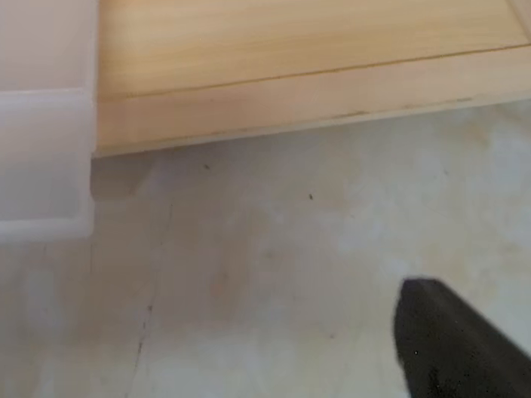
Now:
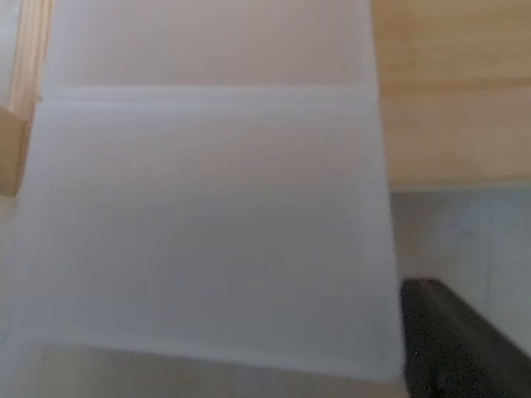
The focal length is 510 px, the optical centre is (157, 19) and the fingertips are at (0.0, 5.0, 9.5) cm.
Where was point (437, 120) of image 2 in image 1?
[138, 111]
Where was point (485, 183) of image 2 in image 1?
[159, 144]
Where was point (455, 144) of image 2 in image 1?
[143, 123]
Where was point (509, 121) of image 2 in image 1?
[170, 109]
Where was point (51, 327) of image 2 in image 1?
out of view
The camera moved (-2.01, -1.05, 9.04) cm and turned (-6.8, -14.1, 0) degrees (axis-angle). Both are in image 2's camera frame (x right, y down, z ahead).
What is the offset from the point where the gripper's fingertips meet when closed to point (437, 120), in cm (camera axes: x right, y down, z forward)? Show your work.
In image 1: (138, 111)
Lens distortion: small
Corrected for the turn = (138, 111) rotated by (6.8, 14.1, 0) degrees = (265, 51)
Shift in x = 265 - 437 = -172 px
Pixels from centre = 265 - 157 = 108 px
Depth = (focal length × move right - pixels from centre × move ahead) / shift = (510 × (-2.01) - 108 × 9.04) / (-172) = (-1025.1 - 976.32) / (-172) = -2001.42 / (-172) = 11.6 cm
Right of the camera = (x - centre x) × depth / focal length = (437 - 157) × 11.6 / 510 = 6.4 cm
Down from the camera = (y - centre y) × depth / focal length = (120 - 19) × 11.6 / 510 = 2.3 cm
From the fingertips = (right, down, depth) - fingertips = (6.4, 2.3, 11.6) - (0.0, 5.0, 9.5) = (6.4, -2.7, 2.1) cm
If I closed now, would that point be between the fingertips? no
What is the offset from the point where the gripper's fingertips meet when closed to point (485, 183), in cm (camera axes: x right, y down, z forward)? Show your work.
In image 1: (159, 144)
Lens distortion: small
Corrected for the turn = (159, 144) rotated by (6.8, 14.1, 0) degrees = (286, 84)
Shift in x = 286 - 485 = -199 px
Pixels from centre = 286 - 157 = 129 px
Depth = (focal length × move right - pixels from centre × move ahead) / shift = (510 × (-2.01) - 129 × 9.04) / (-199) = (-1025.1 - 1166.16) / (-199) = -2191.26 / (-199) = 11.0 cm
Right of the camera ≈ 7.0 cm
Down from the camera ≈ 3.4 cm
From the fingertips = (right, down, depth) - fingertips = (7.0, 3.4, 11.0) - (0.0, 5.0, 9.5) = (7.0, -1.6, 1.5) cm
If I closed now, would that point be between the fingertips? no
